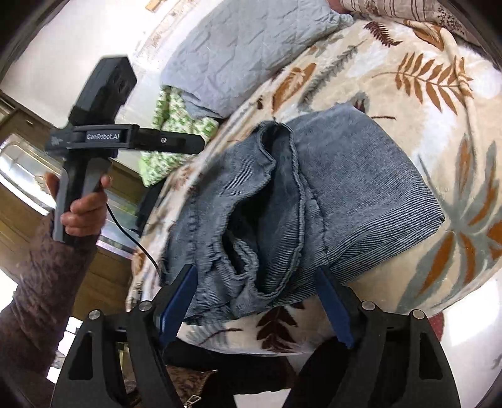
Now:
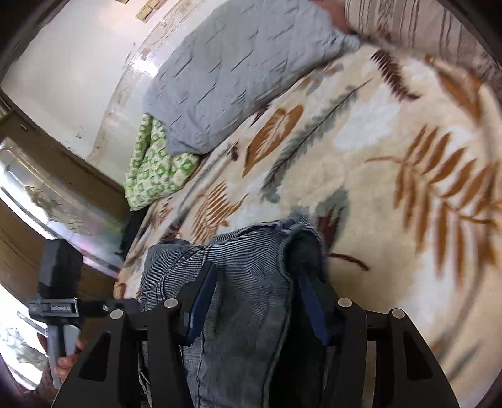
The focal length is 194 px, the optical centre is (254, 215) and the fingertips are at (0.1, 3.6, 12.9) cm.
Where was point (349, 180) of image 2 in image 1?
[363, 87]
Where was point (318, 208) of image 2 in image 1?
[346, 104]
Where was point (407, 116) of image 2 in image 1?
[394, 52]
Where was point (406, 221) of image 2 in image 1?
[407, 93]
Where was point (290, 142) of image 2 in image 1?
[312, 82]
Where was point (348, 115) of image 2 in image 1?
[353, 60]
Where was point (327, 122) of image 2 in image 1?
[338, 67]
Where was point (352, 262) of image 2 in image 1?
[381, 118]
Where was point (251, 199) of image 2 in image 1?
[289, 117]
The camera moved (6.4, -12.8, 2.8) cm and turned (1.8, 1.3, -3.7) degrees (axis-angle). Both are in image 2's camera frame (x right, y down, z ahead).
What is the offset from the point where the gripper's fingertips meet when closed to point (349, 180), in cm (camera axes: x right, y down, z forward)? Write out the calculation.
In image 1: (363, 87)
Lens distortion: too large to triangulate
Estimated depth: about 17.5 cm
Right of the camera: about 9.5 cm
Down from the camera: about -3.4 cm
Offset = (right, down, depth) - fingertips = (9.5, -3.4, 17.5) - (0.1, 3.6, 12.9) = (9.4, -7.0, 4.6) cm
Is that point where the fingertips would close? no
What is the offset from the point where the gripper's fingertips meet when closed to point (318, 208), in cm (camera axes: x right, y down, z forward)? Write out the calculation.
In image 1: (346, 104)
Lens distortion: too large to triangulate
Estimated depth: about 18.7 cm
Right of the camera: about 6.4 cm
Down from the camera: about -0.7 cm
Offset = (right, down, depth) - fingertips = (6.4, -0.7, 18.7) - (0.1, 3.6, 12.9) = (6.3, -4.3, 5.8) cm
Is that point where the fingertips would close? no
